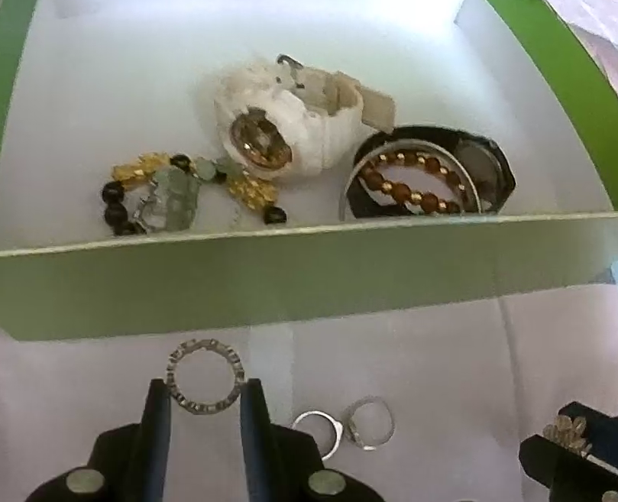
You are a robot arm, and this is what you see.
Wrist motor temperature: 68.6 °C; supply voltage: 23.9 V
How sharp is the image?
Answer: Somewhat soft and blurry.
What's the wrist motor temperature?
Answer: The wrist motor temperature is 68.6 °C.
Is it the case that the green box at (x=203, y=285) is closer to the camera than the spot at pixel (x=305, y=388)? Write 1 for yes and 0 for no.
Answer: 1
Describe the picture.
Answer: Black gripper fingers are around a ring on a pale cloth, with more rings nearby and an open green box holding a white watch and bracelets behind.
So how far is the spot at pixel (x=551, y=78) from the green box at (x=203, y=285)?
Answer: Approx. 9.0 inches
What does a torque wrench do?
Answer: It tightens a fastener to a chosen torque.
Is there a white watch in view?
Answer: Yes, there is a white watch in view.
